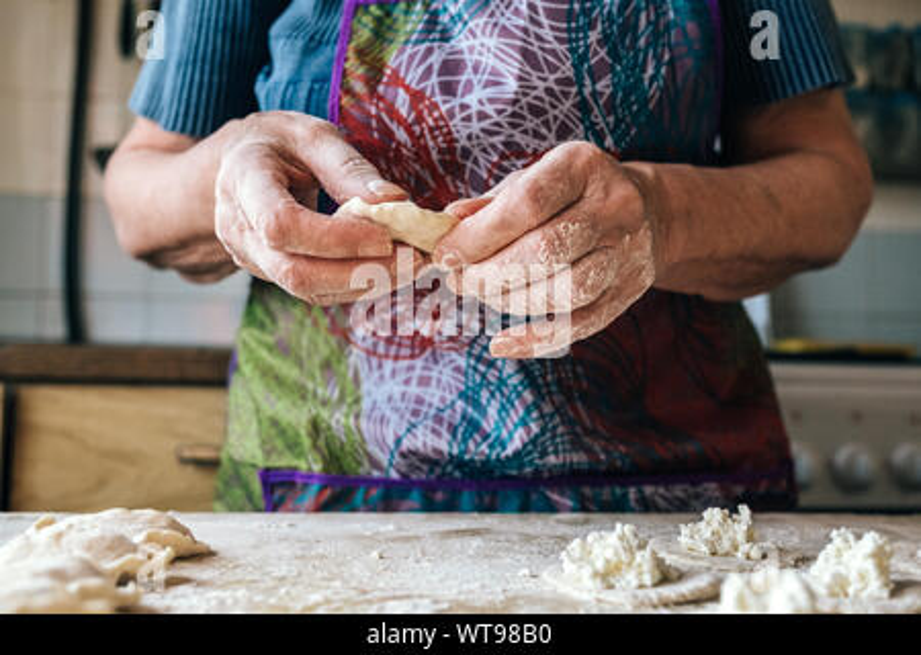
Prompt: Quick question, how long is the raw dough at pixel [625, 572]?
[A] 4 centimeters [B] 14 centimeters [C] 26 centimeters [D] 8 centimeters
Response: D

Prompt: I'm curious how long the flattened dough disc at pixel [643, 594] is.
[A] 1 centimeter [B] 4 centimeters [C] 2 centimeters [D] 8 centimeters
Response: D

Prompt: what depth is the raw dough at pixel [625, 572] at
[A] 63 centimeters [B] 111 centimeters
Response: A

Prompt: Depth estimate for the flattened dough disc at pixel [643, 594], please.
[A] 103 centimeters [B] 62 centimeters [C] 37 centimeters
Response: B

